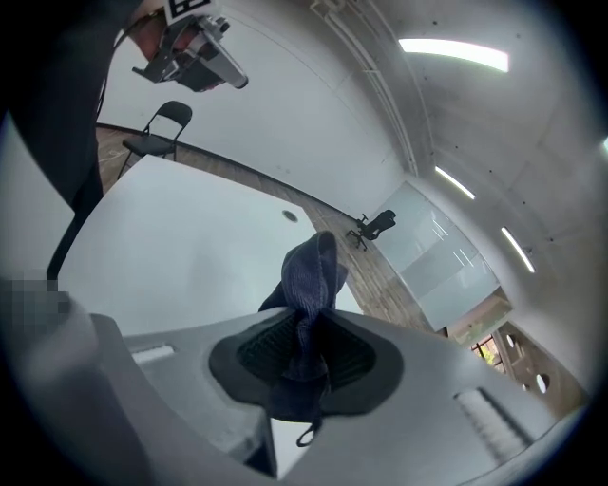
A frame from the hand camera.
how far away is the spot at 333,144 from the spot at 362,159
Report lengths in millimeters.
about 891 mm
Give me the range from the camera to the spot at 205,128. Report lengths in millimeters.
about 1544 mm
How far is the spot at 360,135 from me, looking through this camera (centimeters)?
about 250.4 cm
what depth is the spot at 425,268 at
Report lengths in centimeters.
about 317.8 cm
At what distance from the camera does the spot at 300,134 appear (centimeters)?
about 218.3 cm
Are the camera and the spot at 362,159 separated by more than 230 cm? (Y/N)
Y
